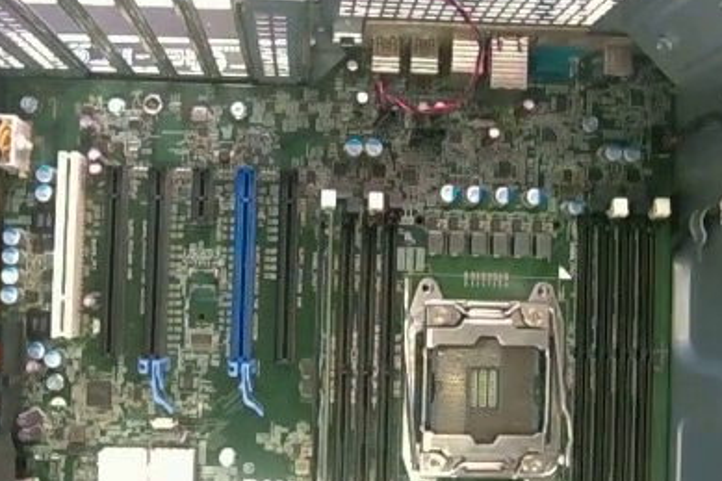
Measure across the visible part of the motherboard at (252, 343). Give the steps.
Actual size ≈ 30.6 cm
Opposite edges: (28, 350), (666, 332)
Apparent size = √((666 − 28)² + (350 − 332)²) = 638 px
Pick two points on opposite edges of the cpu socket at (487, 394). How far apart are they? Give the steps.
Actual size ≈ 8.4 cm
Opposite edges: (486, 477), (489, 301)
Apparent size = √((489 − 486)² + (477 − 301)²) = 176 px
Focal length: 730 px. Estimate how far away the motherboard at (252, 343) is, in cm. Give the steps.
Distance = focal length × actual size / apparent size = 730 × 30.6 / 638 = 35.0 cm
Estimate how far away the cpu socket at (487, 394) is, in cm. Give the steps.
Distance = focal length × actual size / apparent size = 730 × 8.4 / 176 = 34.8 cm
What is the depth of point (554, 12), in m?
0.31
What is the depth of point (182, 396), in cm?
34.9
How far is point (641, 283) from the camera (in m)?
0.35
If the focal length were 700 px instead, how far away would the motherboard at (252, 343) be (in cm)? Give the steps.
Distance = focal length × actual size / apparent size = 700 × 30.6 / 638 = 33.6 cm
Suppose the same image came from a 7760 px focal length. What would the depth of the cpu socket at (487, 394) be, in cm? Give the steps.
Distance = focal length × actual size / apparent size = 7760 × 8.4 / 176 = 370.4 cm
